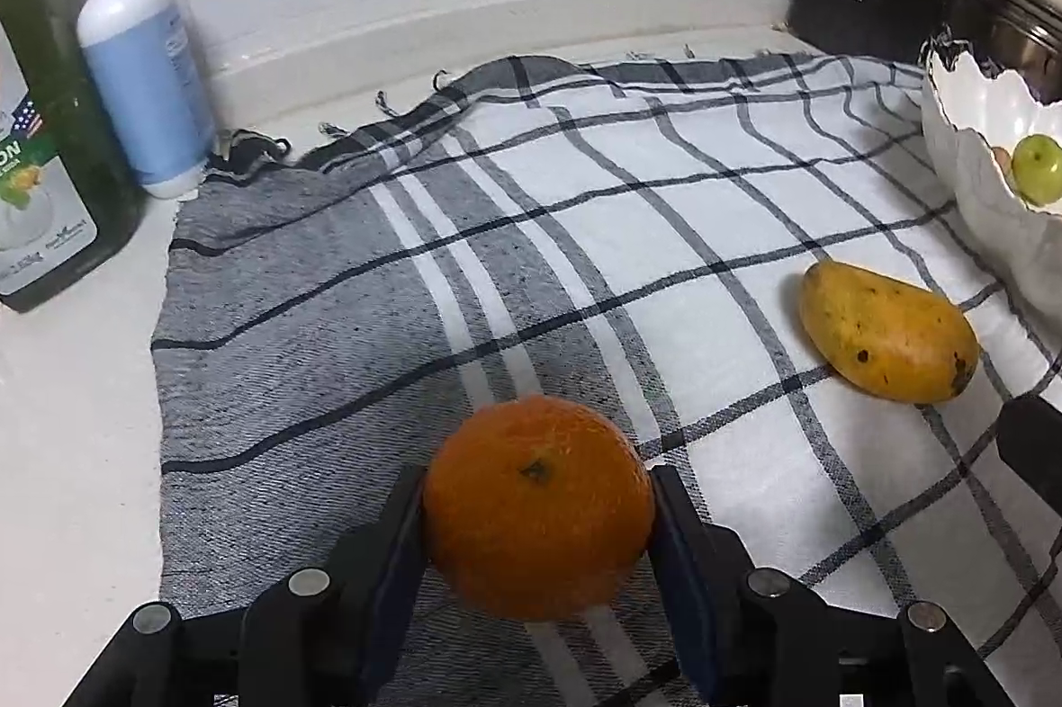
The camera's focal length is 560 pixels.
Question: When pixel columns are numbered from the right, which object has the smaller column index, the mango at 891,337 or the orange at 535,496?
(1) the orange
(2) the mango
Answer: 2

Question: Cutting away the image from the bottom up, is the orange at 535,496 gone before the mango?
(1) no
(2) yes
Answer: 2

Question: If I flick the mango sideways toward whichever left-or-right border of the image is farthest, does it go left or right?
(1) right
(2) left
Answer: 2

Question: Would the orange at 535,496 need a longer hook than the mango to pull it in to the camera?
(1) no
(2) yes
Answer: 1

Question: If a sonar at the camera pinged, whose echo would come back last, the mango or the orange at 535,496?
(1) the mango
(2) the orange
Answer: 1

